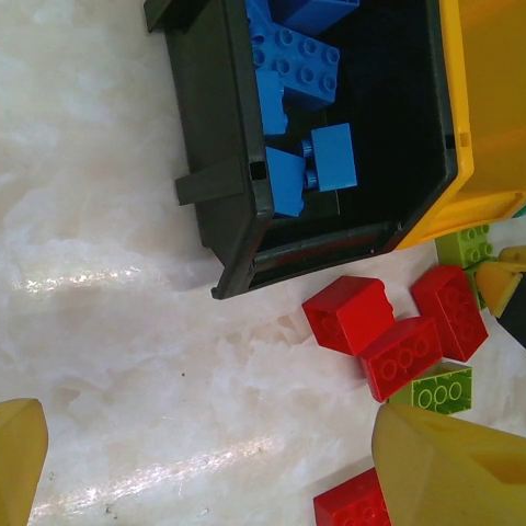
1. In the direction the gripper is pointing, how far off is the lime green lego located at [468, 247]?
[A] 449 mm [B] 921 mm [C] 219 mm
C
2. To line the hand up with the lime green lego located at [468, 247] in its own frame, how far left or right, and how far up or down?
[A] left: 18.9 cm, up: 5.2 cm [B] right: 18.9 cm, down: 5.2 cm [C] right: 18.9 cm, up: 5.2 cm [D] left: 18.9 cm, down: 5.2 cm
B
